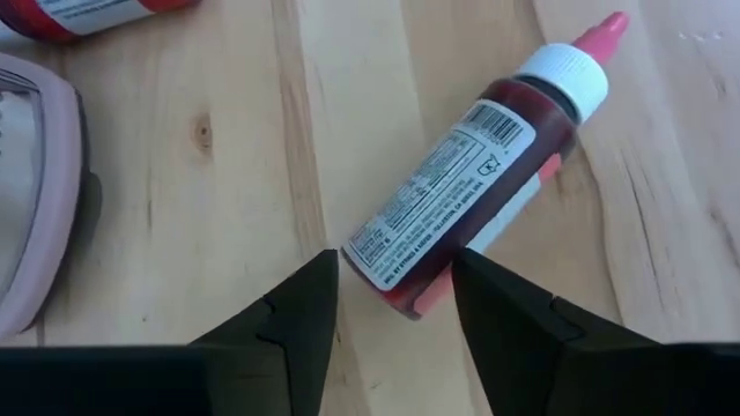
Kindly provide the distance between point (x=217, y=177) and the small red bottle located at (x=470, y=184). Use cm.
10.9
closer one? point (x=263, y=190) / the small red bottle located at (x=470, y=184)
small red bottle located at (x=470, y=184)
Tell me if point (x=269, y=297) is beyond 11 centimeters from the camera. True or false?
false
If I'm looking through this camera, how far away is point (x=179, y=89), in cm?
17.1
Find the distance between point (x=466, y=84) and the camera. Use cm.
15.1
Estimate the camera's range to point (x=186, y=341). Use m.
0.152
